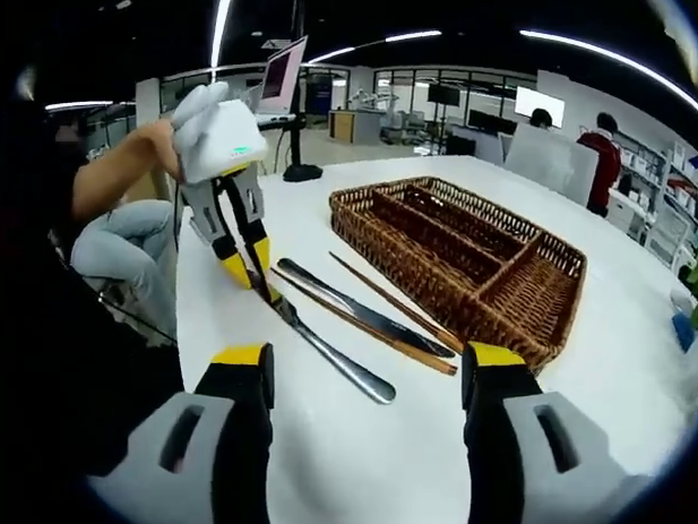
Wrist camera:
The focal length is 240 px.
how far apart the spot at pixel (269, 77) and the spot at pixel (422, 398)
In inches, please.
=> around 38 in
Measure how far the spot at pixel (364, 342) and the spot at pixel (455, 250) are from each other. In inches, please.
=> around 7 in
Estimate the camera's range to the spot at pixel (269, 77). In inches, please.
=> around 25 in
